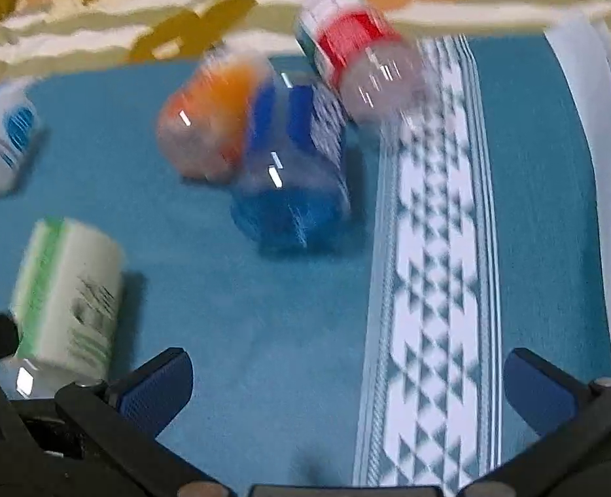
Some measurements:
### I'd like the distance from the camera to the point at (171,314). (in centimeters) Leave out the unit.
28.2

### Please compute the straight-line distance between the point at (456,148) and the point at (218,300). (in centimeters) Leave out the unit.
18.0

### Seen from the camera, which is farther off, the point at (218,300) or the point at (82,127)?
point at (82,127)

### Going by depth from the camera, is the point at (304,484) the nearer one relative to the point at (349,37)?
Yes

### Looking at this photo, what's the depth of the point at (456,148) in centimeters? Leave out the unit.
30.6

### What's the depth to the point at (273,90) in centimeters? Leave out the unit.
27.7

